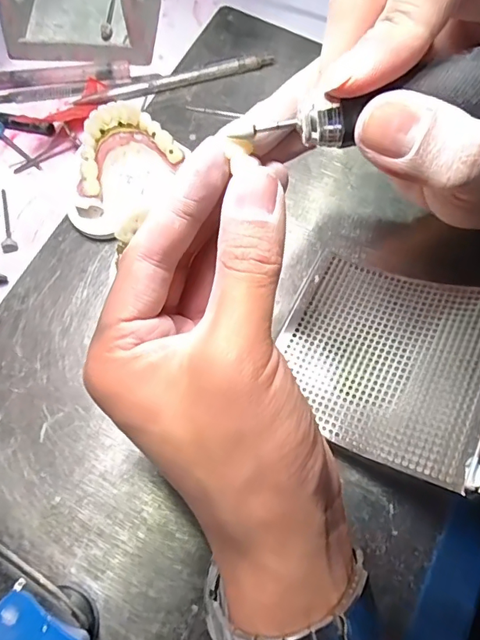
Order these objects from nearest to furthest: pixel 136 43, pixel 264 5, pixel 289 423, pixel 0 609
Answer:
pixel 289 423 → pixel 0 609 → pixel 136 43 → pixel 264 5

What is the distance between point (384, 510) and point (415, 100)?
0.629 ft

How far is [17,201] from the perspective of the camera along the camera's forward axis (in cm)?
28.4

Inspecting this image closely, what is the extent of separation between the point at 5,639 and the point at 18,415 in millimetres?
101

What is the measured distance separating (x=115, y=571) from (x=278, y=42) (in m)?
0.350

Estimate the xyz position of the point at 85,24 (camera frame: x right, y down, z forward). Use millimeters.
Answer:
(-109, -209, 318)

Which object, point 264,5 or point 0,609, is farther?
point 264,5

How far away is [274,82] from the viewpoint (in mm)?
315

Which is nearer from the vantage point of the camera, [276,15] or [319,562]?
[319,562]

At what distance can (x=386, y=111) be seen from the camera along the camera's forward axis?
0.409 feet

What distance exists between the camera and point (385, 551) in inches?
9.07

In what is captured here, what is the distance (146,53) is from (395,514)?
0.323 m

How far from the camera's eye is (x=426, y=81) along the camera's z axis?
0.428ft

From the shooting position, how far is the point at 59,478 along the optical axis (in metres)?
0.237

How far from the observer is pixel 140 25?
29.7 centimetres

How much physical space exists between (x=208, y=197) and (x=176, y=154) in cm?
13.2

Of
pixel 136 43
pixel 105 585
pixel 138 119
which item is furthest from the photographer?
pixel 136 43

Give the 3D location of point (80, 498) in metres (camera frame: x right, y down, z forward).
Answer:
(-0.081, 0.090, 0.235)

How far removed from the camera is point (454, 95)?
129mm

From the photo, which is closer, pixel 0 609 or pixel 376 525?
pixel 0 609

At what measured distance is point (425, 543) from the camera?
9.09 inches

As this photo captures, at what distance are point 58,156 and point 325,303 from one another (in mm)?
194

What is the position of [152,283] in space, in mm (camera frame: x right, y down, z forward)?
(-29, -12, 152)
